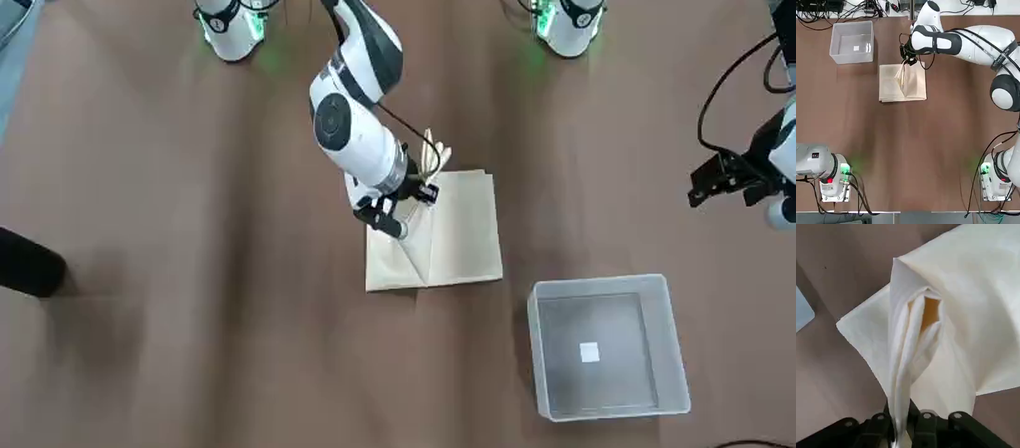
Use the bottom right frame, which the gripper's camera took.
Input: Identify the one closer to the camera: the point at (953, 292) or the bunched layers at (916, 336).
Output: The bunched layers at (916, 336) is nearer the lens.
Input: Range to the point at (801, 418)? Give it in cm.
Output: The point at (801, 418) sits about 66.8 cm away.
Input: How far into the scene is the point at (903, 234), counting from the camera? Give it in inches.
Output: Roughly 10.6 in from the viewpoint.
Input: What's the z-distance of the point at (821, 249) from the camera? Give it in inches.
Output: The depth is 13.4 in.
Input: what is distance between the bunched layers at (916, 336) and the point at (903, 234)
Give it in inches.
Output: 8.9 in or so.
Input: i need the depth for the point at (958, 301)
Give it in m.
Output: That's 0.263 m.
